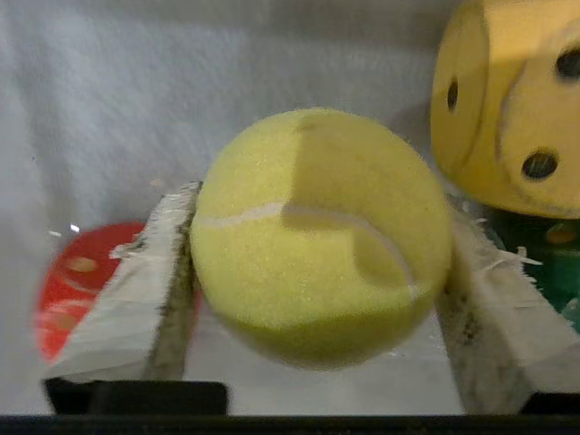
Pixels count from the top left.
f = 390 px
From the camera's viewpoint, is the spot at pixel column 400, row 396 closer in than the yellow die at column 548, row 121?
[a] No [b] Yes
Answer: a
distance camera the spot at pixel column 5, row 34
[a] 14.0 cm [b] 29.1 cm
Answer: a
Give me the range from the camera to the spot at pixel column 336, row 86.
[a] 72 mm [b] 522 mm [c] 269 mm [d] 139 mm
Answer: d
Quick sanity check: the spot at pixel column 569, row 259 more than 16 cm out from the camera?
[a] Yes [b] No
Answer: b
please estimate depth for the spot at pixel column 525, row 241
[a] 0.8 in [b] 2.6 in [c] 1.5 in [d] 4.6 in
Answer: d
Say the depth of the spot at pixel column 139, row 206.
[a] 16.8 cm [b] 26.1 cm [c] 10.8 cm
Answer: a
